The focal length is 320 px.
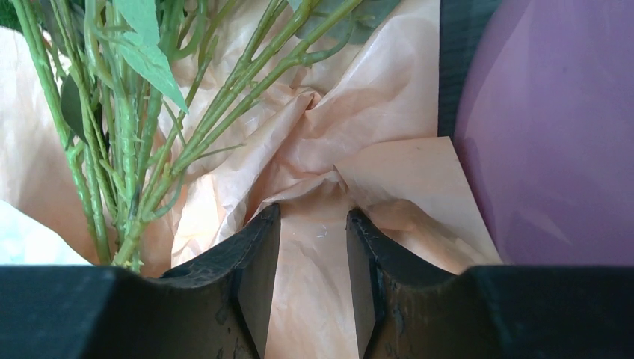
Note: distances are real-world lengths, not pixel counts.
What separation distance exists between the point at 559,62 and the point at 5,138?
12.92 inches

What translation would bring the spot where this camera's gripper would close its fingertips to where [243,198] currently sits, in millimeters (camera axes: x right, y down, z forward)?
(-32, -9, 1)

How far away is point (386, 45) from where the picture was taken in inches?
5.12

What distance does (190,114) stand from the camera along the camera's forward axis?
170 millimetres

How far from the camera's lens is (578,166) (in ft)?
0.39

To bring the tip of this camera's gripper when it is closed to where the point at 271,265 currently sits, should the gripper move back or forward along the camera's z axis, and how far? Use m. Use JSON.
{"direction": "back", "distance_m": 0.025}

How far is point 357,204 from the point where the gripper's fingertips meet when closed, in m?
0.02

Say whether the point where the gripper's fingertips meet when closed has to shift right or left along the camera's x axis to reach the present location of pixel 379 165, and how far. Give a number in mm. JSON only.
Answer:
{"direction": "right", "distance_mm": 30}

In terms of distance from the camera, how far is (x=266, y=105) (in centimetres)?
15.8

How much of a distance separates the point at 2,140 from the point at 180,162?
0.533 feet

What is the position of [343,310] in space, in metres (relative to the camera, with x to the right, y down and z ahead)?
(0.012, 0.065, 0.161)

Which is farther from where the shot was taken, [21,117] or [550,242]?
[21,117]

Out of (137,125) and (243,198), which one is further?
(137,125)

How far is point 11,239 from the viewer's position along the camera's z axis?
0.23 m

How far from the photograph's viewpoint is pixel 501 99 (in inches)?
4.94

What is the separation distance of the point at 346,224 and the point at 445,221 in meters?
0.04

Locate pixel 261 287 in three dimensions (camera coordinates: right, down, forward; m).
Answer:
(-0.018, 0.034, 0.103)

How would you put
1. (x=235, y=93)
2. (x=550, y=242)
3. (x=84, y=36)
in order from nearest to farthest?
(x=550, y=242) → (x=235, y=93) → (x=84, y=36)

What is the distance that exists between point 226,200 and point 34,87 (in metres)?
0.17

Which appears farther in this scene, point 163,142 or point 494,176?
point 163,142

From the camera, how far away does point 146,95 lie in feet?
0.56

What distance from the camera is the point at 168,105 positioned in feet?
0.56

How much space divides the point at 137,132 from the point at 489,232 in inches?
7.11

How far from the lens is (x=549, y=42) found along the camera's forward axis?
114 millimetres

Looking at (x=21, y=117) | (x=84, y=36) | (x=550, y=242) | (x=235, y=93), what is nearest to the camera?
(x=550, y=242)

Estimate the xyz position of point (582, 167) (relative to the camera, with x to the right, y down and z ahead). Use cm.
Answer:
(9.7, -0.5, 11.8)

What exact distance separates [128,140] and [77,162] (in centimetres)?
5.0
